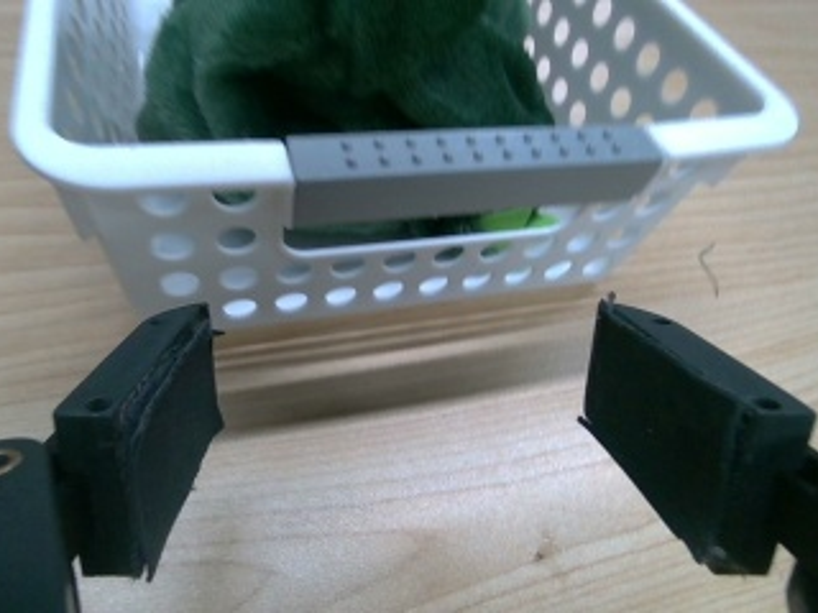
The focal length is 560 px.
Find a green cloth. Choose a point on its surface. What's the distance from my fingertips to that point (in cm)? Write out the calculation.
Where the fingertips would meet: pixel (392, 343), depth ≈ 11.4 cm
Green cloth: pixel (341, 65), depth ≈ 13.0 cm
Ahead = object depth − fingertip depth = 13.0 − 11.4 = 1.6 cm
Right of the fingertips ≈ -1.1 cm
Down from the fingertips ≈ -6.4 cm
Distance = √(ahead² + right² + down²) = √(1.6² + (-1.1)² + (-6.4)²) = 6.7 cm
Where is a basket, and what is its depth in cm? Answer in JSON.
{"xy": [98, 180], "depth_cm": 9.3}
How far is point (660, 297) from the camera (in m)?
0.194
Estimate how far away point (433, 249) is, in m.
0.144
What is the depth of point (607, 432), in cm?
9.5
